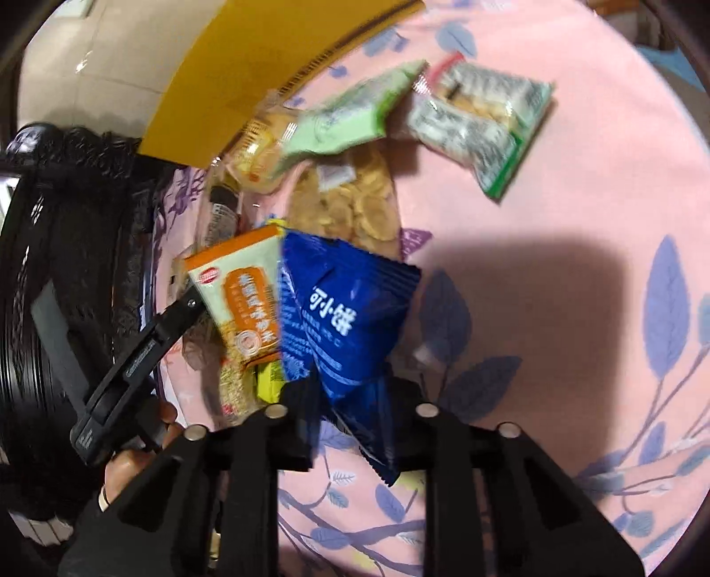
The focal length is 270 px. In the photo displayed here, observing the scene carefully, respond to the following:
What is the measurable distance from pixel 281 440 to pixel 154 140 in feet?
1.075

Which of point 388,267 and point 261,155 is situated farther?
point 261,155

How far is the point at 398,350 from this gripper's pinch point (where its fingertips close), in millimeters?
25

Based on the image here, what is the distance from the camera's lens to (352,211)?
12.9cm

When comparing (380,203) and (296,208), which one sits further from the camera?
(296,208)

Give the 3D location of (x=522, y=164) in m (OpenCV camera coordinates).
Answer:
(0.080, -0.060, 0.100)

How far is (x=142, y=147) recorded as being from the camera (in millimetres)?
214

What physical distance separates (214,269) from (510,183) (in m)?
0.169

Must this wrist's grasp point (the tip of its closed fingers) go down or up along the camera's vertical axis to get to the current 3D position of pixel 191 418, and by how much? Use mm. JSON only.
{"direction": "down", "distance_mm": 147}

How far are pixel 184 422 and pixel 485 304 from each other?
441 millimetres

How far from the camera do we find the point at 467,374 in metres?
0.114

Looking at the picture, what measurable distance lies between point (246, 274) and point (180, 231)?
353mm

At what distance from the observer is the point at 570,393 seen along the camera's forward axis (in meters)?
0.082

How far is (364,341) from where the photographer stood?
81mm

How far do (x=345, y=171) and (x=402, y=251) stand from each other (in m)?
0.051

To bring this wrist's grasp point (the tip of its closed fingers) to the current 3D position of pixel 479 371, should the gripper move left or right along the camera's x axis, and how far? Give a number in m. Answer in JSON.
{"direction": "right", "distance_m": 0.057}

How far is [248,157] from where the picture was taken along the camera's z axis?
18.3 cm

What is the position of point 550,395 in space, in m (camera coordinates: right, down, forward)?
(0.085, 0.045, 0.088)

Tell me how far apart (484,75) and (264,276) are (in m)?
0.169

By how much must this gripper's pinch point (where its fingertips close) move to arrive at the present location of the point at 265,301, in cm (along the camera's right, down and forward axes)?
(-5.4, -3.0, 3.1)

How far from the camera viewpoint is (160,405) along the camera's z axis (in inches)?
5.91

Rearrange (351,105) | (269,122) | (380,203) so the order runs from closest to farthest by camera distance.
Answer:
(351,105)
(380,203)
(269,122)

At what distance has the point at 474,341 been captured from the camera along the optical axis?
0.373ft

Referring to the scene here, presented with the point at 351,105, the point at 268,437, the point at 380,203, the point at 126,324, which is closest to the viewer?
the point at 268,437

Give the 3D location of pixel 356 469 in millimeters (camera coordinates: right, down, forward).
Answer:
(3, 113, 146)

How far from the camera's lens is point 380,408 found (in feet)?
0.274
